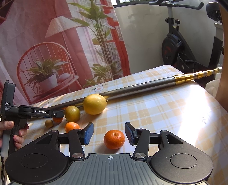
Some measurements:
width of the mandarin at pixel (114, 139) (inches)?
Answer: Around 1.6 inches, I'd say.
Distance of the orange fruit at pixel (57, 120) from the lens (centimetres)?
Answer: It's 29.6 centimetres away.
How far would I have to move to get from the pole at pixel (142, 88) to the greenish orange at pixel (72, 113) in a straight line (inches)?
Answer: That's roughly 8.2 inches.
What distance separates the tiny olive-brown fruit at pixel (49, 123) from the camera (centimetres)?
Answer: 29.2 centimetres from the camera.
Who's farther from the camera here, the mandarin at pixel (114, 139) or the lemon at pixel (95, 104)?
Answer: The lemon, it's more distant.
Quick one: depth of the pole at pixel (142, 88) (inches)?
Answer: The depth is 11.5 inches.
